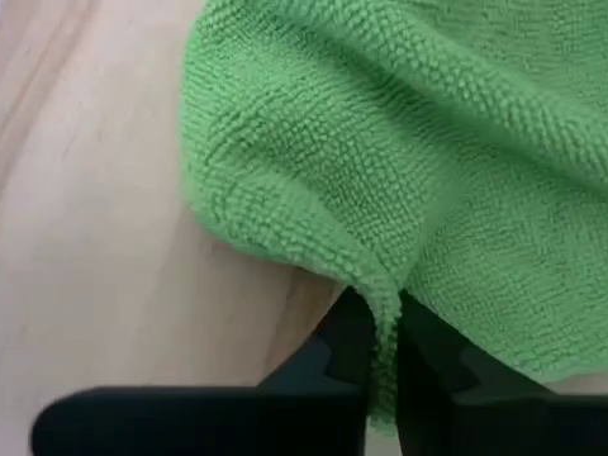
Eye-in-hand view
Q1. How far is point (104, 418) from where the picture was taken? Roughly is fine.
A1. 4 centimeters.

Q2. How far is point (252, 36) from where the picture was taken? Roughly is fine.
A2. 10 centimeters.

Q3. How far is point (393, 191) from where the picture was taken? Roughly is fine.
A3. 10 centimeters.

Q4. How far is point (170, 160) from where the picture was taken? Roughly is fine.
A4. 10 centimeters.

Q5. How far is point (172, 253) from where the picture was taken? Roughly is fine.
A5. 10 centimeters.

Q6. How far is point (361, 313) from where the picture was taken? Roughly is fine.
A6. 8 centimeters.

